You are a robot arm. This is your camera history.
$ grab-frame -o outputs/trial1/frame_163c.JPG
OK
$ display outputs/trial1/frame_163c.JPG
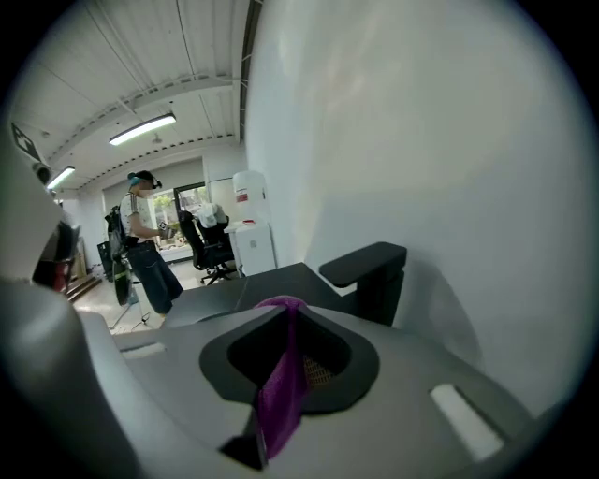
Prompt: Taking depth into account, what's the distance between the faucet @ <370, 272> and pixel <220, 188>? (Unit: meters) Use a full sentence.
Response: distance from the faucet @ <370, 272> to pixel <220, 188> is roughly 3.82 m

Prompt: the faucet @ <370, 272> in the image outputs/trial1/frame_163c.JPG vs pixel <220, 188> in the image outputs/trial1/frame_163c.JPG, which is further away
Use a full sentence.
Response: Ranking the faucet @ <370, 272> in the image outputs/trial1/frame_163c.JPG and pixel <220, 188> in the image outputs/trial1/frame_163c.JPG by depth, the farther comes out as pixel <220, 188> in the image outputs/trial1/frame_163c.JPG.

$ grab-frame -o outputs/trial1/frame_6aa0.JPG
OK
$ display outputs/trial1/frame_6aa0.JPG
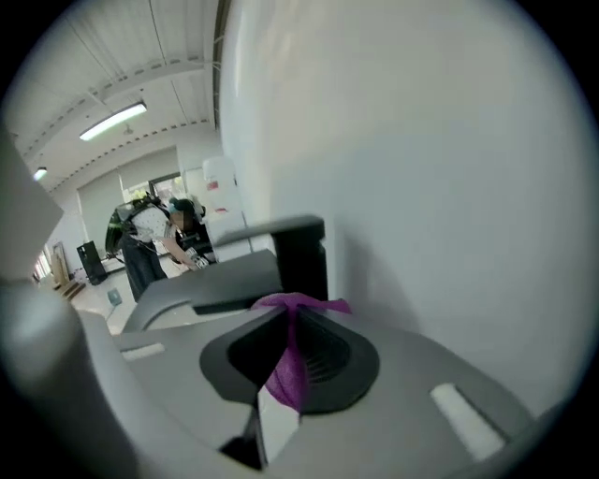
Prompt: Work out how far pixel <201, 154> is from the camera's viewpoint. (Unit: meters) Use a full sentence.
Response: By my estimate, pixel <201, 154> is 2.63 m from the camera.

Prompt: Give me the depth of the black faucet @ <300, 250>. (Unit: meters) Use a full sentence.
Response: The z-distance from the camera to the black faucet @ <300, 250> is 0.14 m.

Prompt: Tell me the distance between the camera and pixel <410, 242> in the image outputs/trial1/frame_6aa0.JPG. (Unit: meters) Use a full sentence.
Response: From the lens, pixel <410, 242> in the image outputs/trial1/frame_6aa0.JPG is about 0.09 m away.

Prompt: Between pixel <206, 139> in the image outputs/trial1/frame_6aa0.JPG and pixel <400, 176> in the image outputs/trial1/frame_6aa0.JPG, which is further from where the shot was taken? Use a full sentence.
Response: As for pixel <400, 176> in the image outputs/trial1/frame_6aa0.JPG and pixel <206, 139> in the image outputs/trial1/frame_6aa0.JPG, the farther away is pixel <206, 139> in the image outputs/trial1/frame_6aa0.JPG.

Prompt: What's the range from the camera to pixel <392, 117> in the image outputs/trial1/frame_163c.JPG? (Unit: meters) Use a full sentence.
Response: The range from the camera to pixel <392, 117> in the image outputs/trial1/frame_163c.JPG is 0.13 m.

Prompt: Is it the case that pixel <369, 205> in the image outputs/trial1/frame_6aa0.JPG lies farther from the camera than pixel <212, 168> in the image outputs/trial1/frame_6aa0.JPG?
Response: Nope.

